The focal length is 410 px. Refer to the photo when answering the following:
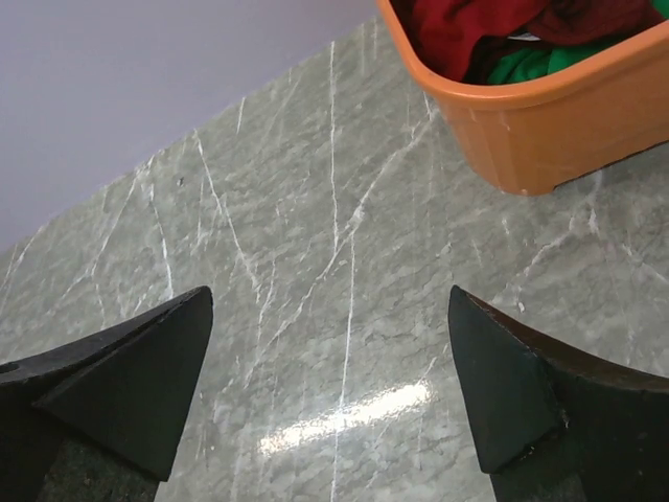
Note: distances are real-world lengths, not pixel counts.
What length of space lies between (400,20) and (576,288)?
0.245 meters

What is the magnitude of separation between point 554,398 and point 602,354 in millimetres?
281

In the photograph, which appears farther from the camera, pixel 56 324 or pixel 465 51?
pixel 56 324

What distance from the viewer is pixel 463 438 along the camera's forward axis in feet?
1.060

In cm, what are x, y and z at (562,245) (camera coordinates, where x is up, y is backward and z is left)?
(0.3, -34.2, -18.4)

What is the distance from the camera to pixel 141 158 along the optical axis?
653mm

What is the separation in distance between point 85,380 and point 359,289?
0.337 m

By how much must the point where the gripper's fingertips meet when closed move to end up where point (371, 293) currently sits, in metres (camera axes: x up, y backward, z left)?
(-0.025, -0.252, -0.033)

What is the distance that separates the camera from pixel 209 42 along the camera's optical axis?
52.2cm

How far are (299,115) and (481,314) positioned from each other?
18.45 inches

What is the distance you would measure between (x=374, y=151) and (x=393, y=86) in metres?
0.088

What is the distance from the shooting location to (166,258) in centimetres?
54.6

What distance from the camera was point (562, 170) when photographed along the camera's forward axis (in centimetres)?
31.5

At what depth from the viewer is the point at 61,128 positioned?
0.576 meters

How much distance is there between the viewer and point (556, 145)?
0.278 meters

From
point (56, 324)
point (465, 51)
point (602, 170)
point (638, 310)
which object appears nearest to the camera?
point (465, 51)

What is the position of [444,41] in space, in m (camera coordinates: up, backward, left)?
(0.148, -0.291, -0.073)

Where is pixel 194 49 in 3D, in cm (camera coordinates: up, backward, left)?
(25.6, -52.5, 19.0)

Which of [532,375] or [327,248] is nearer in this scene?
[532,375]

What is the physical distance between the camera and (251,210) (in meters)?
0.510

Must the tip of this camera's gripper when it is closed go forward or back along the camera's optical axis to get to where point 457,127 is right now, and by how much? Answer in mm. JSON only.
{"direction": "forward", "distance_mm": 149}

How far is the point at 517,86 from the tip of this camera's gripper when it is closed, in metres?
0.162

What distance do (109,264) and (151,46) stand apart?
0.306m

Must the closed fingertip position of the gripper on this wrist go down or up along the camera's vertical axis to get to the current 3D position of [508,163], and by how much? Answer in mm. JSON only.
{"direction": "up", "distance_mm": 83}

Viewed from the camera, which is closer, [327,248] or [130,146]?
[327,248]

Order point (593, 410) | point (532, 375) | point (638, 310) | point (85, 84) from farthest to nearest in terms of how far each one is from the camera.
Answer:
point (85, 84)
point (638, 310)
point (532, 375)
point (593, 410)

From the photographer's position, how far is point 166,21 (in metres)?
0.488
